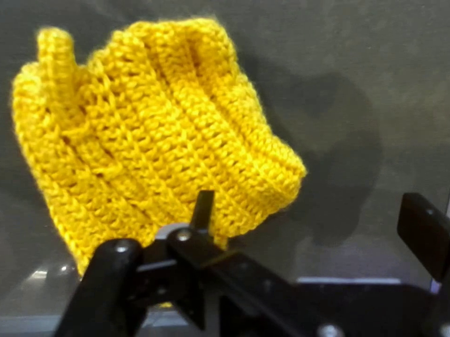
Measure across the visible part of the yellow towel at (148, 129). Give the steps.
Actual size ~ 14.2 cm
Endpoints: (35, 180), (251, 84)
Size in the image = sqrt((251 - 35)**2 + (180 - 84)**2) = 236 px
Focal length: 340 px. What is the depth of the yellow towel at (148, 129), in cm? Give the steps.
Distance = focal length * actual size / size in the image = 340 * 14.2 / 236 = 20.5 cm
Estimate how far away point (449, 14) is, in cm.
21.6
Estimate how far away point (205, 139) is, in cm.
20.0
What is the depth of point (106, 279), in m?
0.09
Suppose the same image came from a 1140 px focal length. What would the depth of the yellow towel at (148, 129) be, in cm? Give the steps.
Distance = focal length * actual size / size in the image = 1140 * 14.2 / 236 = 68.6 cm
